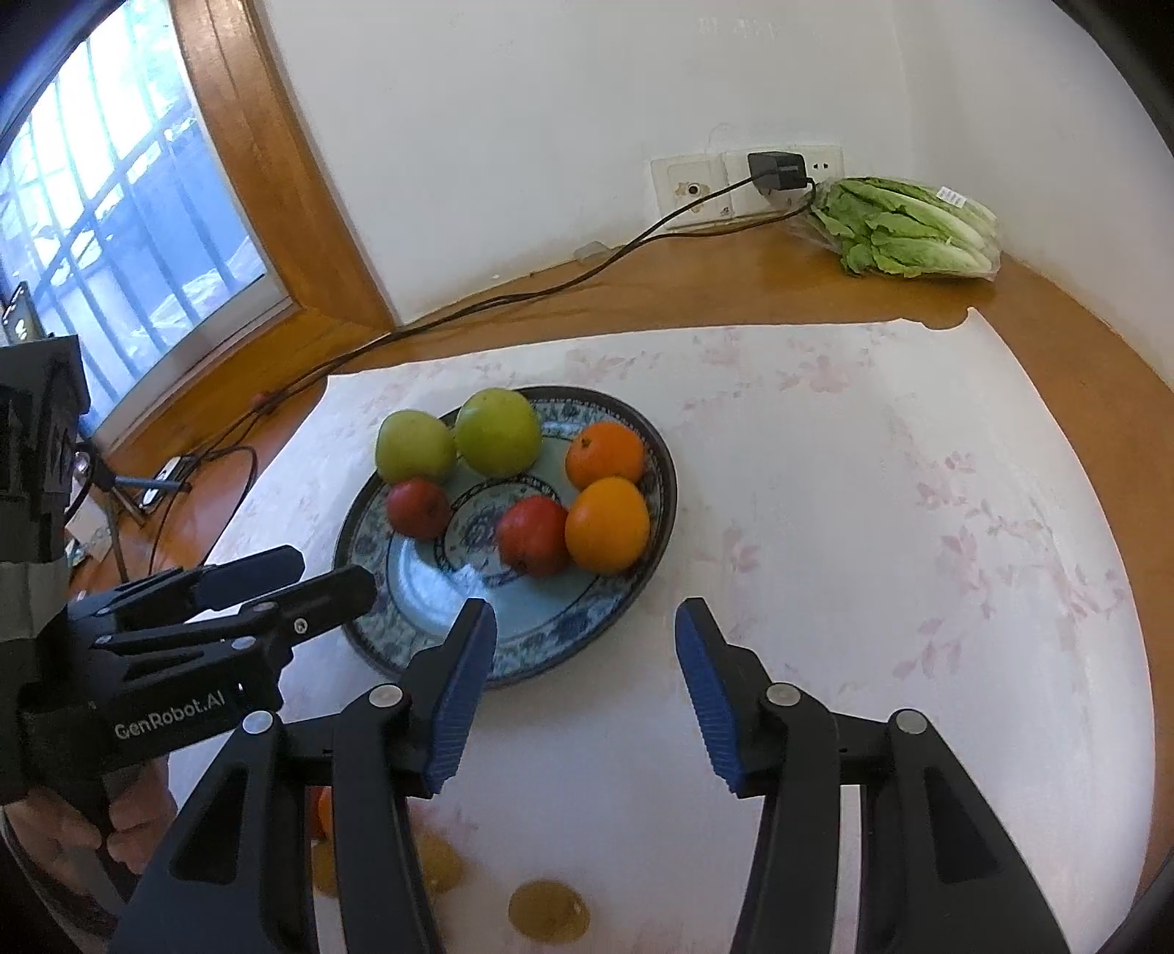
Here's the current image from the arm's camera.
> check: width of the round orange fruit at column 609, row 525 < 2 cm?
nope
> Work out how far the blue patterned plate at column 548, row 621 is from the camera's viewpoint.
17.4 cm
> Depth estimate for the round orange fruit at column 609, row 525, please.
16.4 cm
